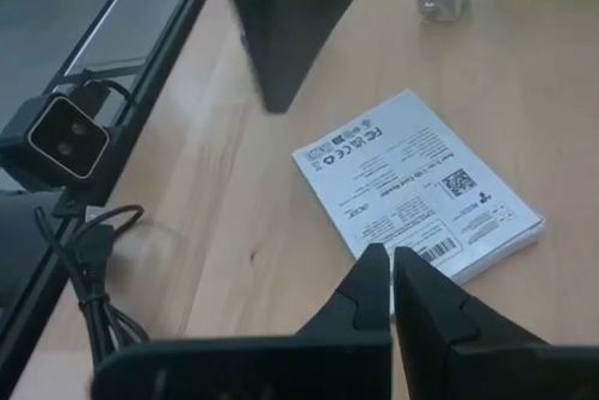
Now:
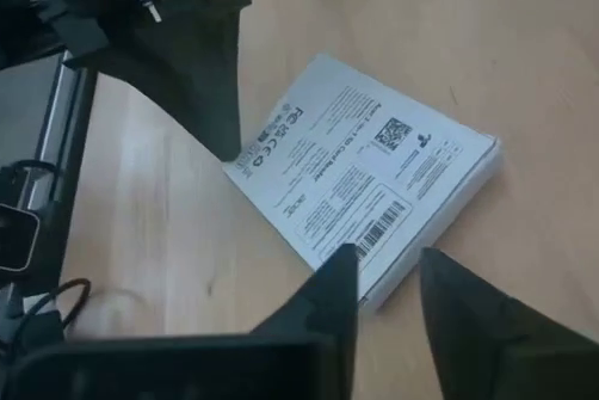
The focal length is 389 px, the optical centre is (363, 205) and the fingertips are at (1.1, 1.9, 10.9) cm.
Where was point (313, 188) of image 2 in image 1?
[377, 201]
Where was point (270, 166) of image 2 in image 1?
[340, 168]
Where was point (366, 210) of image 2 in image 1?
[422, 237]
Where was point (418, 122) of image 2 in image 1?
[482, 181]
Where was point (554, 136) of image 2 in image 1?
[592, 233]
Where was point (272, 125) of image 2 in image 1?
[349, 134]
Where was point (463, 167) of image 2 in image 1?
[512, 231]
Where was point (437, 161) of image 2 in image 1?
[491, 219]
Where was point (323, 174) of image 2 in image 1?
[389, 193]
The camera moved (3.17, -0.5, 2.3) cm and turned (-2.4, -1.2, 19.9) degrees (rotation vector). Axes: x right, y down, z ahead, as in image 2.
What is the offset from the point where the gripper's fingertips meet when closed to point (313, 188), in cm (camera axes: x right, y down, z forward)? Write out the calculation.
In image 1: (377, 201)
Lens distortion: small
Without the rotation = (377, 201) rotated by (2.4, 1.2, -19.9) degrees = (380, 179)
Parallax in x = 380 - 313 = 67 px
Pixels from centre = 380 - 363 = 17 px
Depth = (focal length × move right - pixels from centre × move ahead) / parallax = (389 × 3.17 - 17 × 2.3) / 67 = (1233.13 - 39.1) / 67 = 1194.03 / 67 = 17.8 cm
Right of the camera = (x - centre x) × depth / focal length = (313 - 363) × 17.8 / 389 = -2.3 cm
Down from the camera = (y - centre y) × depth / focal length = (188 - 205) × 17.8 / 389 = -0.8 cm
Offset = (right, down, depth) - fingertips = (-2.3, -0.8, 17.8) - (1.1, 1.9, 10.9) = (-3.4, -2.7, 6.9) cm
If I closed now, would that point be between the fingertips? no
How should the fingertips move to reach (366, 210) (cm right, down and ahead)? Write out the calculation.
In image 1: (422, 237)
Lens distortion: small
Without the rotation = (422, 237) rotated by (2.4, 1.2, -19.9) degrees = (435, 198)
Parallax in x = 435 - 366 = 69 px
Pixels from centre = 435 - 363 = 72 px
Depth = (focal length × move right - pixels from centre × move ahead) / parallax = (389 × 3.17 - 72 × 2.3) / 69 = (1233.13 - 165.6) / 69 = 1067.53 / 69 = 15.5 cm
Right of the camera = (x - centre x) × depth / focal length = (366 - 363) × 15.5 / 389 = 0.1 cm
Down from the camera = (y - centre y) × depth / focal length = (210 - 205) × 15.5 / 389 = 0.2 cm
Offset = (right, down, depth) - fingertips = (0.1, 0.2, 15.5) - (1.1, 1.9, 10.9) = (-1.0, -1.7, 4.6) cm
If I closed now, would that point be between the fingertips? no
